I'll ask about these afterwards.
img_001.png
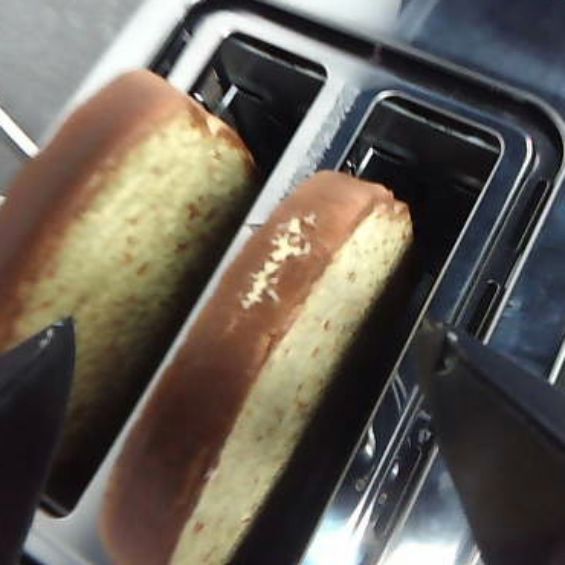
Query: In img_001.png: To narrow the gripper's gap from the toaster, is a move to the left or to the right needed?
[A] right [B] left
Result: A
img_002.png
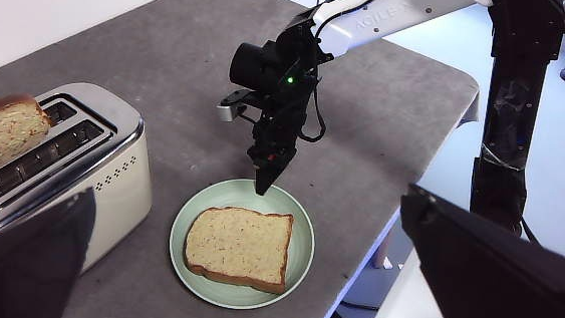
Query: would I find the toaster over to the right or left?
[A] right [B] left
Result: B
